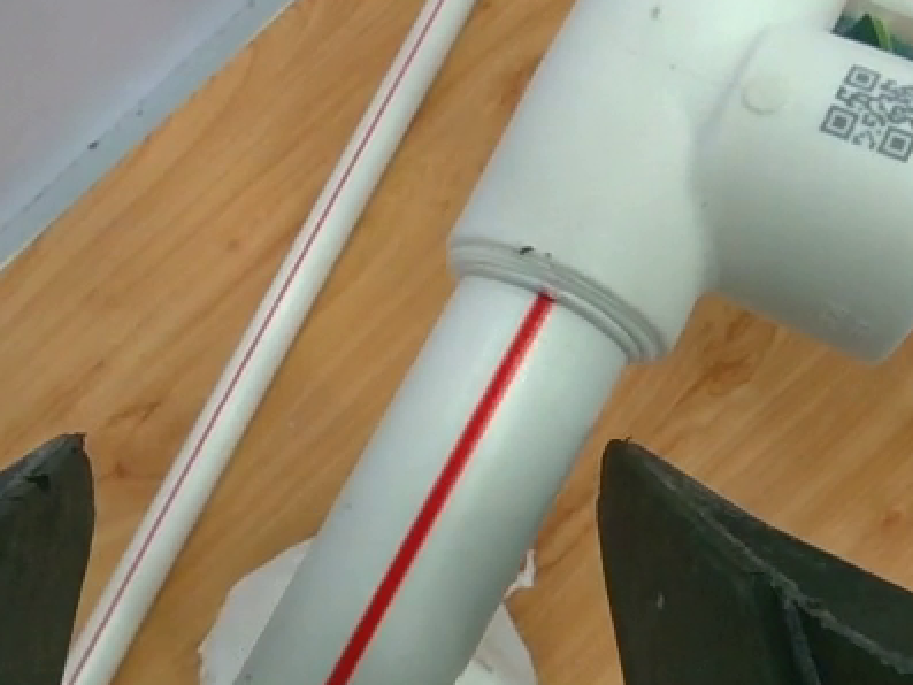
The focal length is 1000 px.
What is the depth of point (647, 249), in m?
0.122
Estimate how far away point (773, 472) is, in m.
0.481
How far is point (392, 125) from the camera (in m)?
0.555
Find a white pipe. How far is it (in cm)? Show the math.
Position in the image: (366, 644)
Edges: (299, 571), (461, 672)
Size in pixels = √((461 − 299)² + (672 − 571)²) = 191 px
True size ≈ 2.3 cm
Depth = focal length × true size ÷ size in pixels = 1000 × 2.3 ÷ 191 = 12.0 cm
